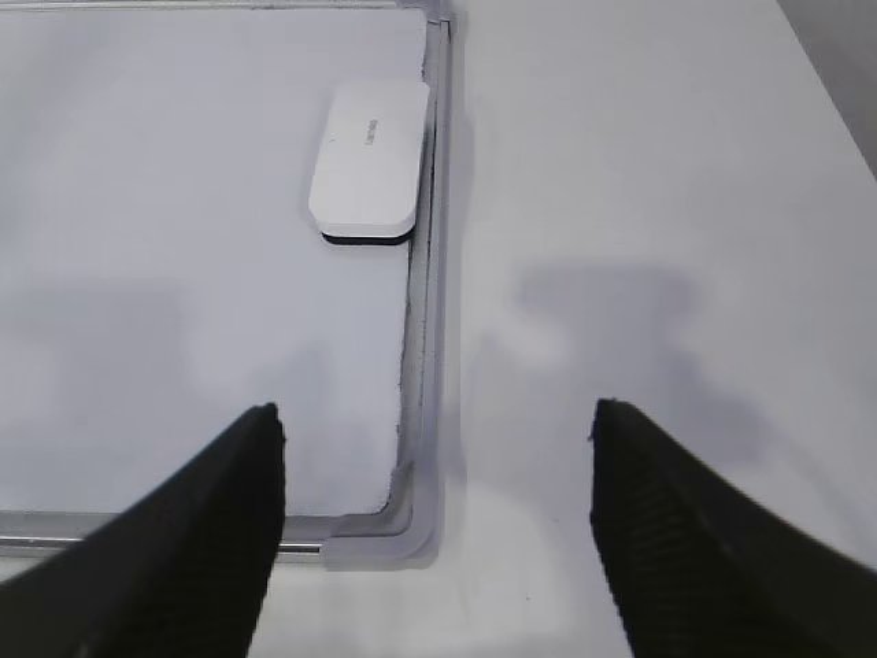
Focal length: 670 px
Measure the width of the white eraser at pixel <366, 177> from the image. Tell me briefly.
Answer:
roughly 6.0 cm
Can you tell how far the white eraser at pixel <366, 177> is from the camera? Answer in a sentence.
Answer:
It's 39.0 cm away.
